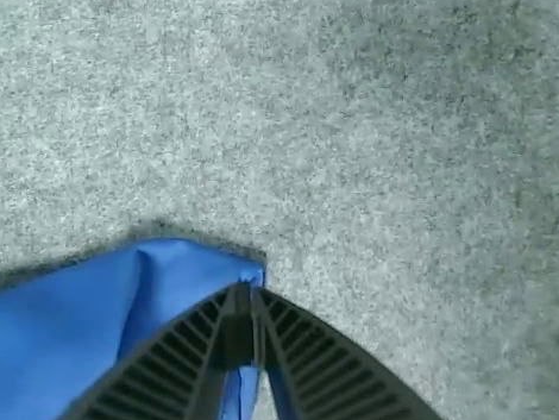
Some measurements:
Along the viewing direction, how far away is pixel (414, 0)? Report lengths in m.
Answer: About 0.223 m from the camera.
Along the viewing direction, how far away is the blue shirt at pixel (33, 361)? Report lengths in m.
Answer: About 0.211 m from the camera.
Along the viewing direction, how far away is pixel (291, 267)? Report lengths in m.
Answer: About 0.242 m from the camera.
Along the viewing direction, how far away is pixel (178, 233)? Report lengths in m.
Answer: About 0.245 m from the camera.
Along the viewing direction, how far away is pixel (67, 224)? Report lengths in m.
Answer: About 0.249 m from the camera.
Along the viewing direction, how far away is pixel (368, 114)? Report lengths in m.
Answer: About 0.231 m from the camera.
